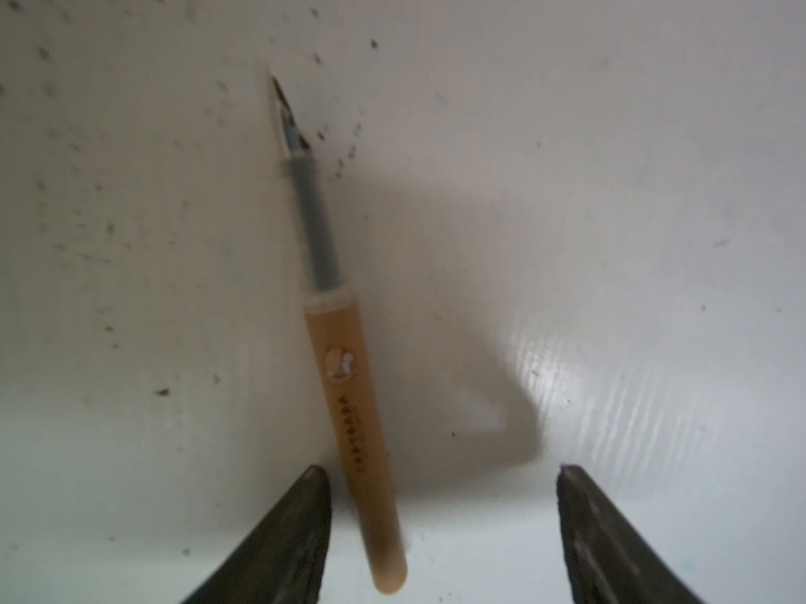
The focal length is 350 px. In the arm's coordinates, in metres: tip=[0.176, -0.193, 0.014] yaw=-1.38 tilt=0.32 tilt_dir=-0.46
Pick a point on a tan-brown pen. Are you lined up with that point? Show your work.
Tan-brown pen: at (348, 388)
Going straight down, the gripper lands at: (436, 466)
Offset right in the picture ≈ -0.023 m
Offset up in the picture ≈ 0.030 m
Picture right, in the arm's axes = (cos(yaw), sin(yaw)) = (cos(-1.38), sin(-1.38)) = (0.190, -0.982)
Picture up, in the arm's axes = (-sin(yaw), cos(yaw)) = (0.982, 0.190)
Move = offset right × picture right + offset up × picture up = -0.023 × (0.190, -0.982) + 0.030 × (0.982, 0.190) = (0.025, 0.028) m
Target = tip + move = (0.176, -0.193) + (0.025, 0.028) = (0.201, -0.165) m
Length of the move = √(0.025² + 0.028²) = 0.038 m
Lined up (within 0.02 m)? 0.038 ≥ 0.02, so no
